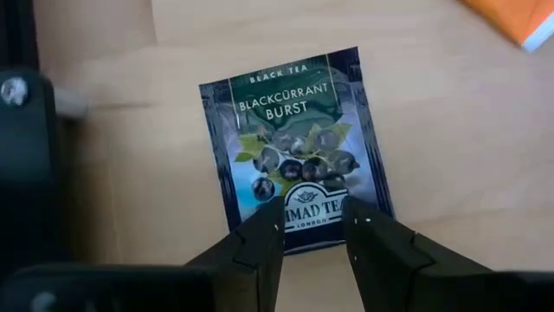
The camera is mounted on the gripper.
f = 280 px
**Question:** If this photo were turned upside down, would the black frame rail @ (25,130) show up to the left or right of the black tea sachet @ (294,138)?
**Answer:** right

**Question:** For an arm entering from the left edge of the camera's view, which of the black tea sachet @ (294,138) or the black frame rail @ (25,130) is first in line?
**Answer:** the black frame rail

